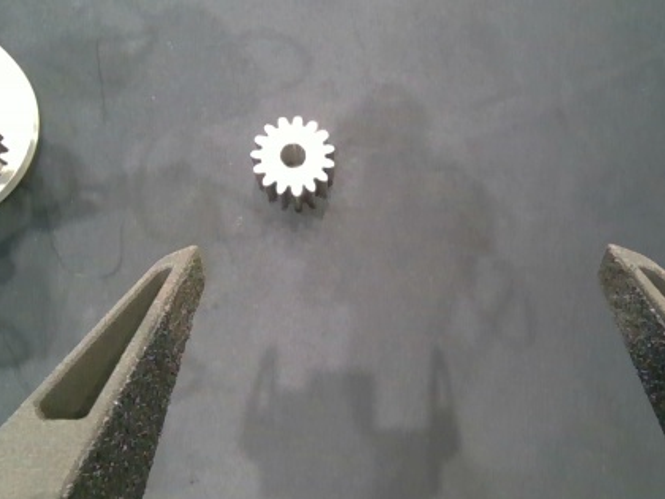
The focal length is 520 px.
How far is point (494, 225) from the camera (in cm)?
34.8
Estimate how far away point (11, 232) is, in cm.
32.8
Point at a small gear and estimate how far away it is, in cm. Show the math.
Location: (292, 156)
Edges: (254, 163), (333, 163)
Apparent span = 333 - 254 = 79 px
Physical span ~ 4.8 cm
Depth = focal length * physical span / apparent span = 520 * 4.8 / 79 = 31.6 cm
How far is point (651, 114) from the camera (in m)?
0.368
